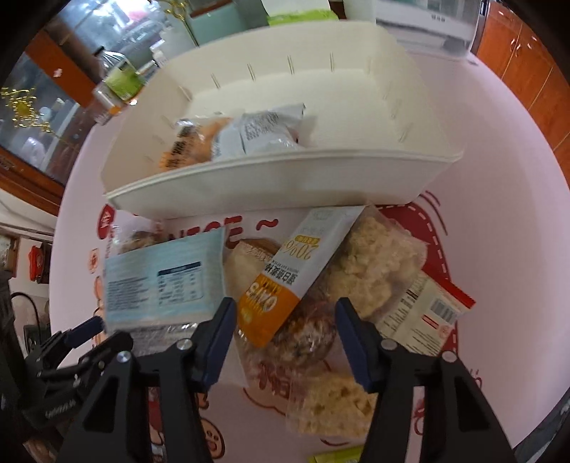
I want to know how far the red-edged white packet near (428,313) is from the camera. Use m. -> 0.135 m
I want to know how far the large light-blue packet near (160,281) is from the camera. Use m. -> 0.155 m
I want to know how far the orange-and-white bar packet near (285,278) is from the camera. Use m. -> 0.139 m
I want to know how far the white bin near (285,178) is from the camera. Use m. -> 0.135 m
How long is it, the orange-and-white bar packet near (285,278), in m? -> 0.111 m
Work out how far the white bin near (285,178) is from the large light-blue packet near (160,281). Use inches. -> 5.0 in
